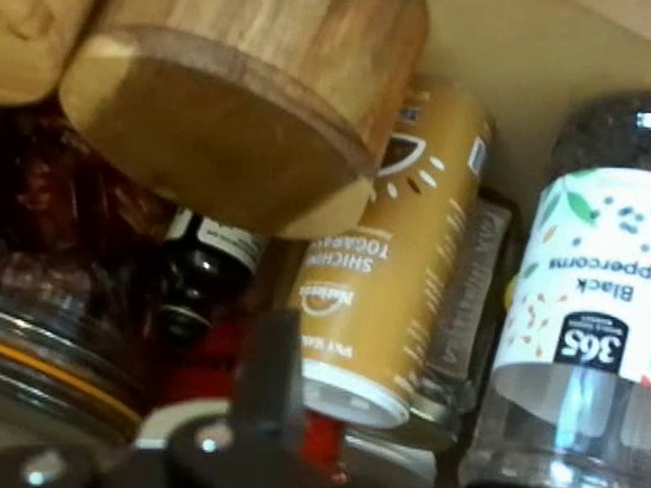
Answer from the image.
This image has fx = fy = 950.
width of the tan can at <373, 280> (millimeters)	40
the tan can at <373, 280> overall length (millimeters)	117
the tan can at <373, 280> compared to the wooden container at <251, 48>, nearer	wooden container
lens-to-spice bottle at <609, 367> distance (millimeters)	257
